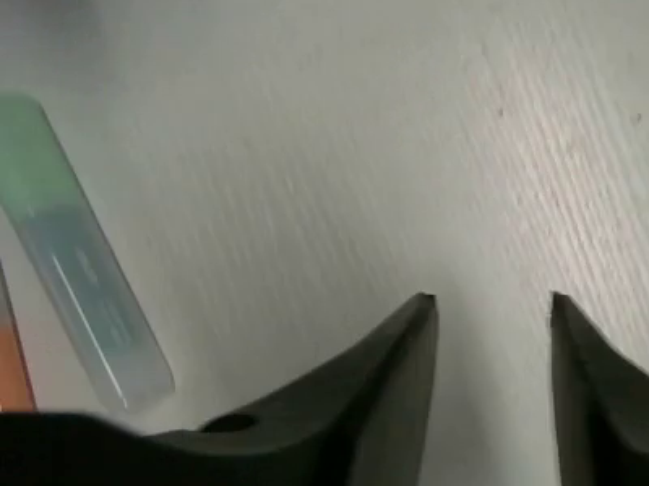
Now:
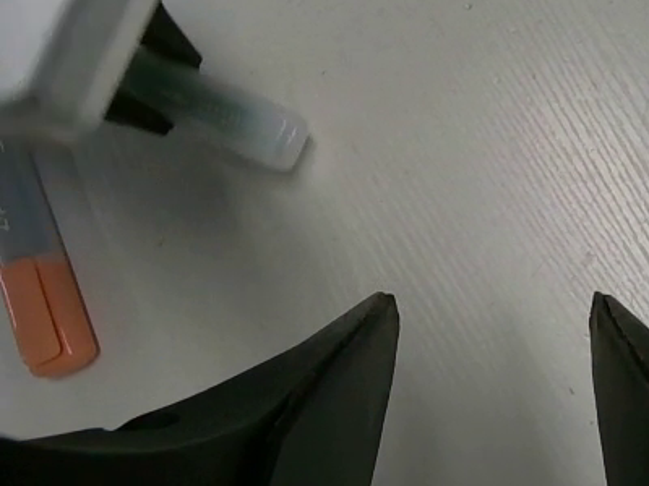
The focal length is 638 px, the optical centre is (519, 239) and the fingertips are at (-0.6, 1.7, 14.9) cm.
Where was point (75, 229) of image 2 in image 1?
[21, 284]
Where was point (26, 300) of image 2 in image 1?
out of view
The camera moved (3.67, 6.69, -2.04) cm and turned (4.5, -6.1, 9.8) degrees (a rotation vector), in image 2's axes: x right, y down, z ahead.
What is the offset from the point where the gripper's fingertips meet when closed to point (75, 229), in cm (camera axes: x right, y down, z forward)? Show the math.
Same point in image 1: (21, 284)
Lens distortion: small
With the camera's turn undone = (21, 284) rotated by (-4.5, 6.1, -9.8) degrees = (134, 403)
Disparity in y = 403 - 229 = 174 px
Pixels from centre = 403 - 239 = 164 px
Depth = (focal length × move down - pixels from centre × move ahead) / disparity = (638 × 6.69 - 164 × (-2.04)) / 174 = (4268.22 - (-334.56)) / 174 = 4602.78 / 174 = 26.5 cm
Right of the camera ≈ -18.8 cm
Down from the camera ≈ -0.4 cm
From the fingertips = (right, down, depth) - fingertips = (-18.8, -0.4, 26.5) - (-0.6, 1.7, 14.9) = (-18.2, -2.1, 11.6) cm
Is that point where the fingertips would close? no
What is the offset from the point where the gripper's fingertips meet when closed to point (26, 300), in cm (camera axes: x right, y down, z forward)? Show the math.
Same point in image 1: out of view, so can't triangulate
Depth by eye ≈ 23.9 cm
Right of the camera ≈ -18.8 cm
Down from the camera ≈ 2.3 cm
From the fingertips = (right, down, depth) - fingertips = (-18.8, 2.3, 23.9) - (-0.6, 1.7, 14.9) = (-18.2, 0.6, 9.0) cm
Is that point where the fingertips would close? no
